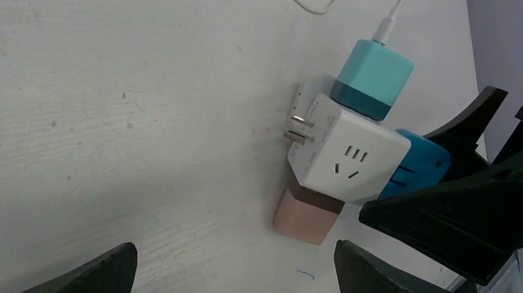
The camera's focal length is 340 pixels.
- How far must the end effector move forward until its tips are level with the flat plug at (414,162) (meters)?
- 0.108 m
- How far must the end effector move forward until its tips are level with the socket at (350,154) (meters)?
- 0.092 m
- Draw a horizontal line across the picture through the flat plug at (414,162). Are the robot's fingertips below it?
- yes
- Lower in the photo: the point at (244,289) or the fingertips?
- the point at (244,289)
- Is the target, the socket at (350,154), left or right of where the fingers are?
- right
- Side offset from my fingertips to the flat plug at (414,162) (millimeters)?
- right 132 mm
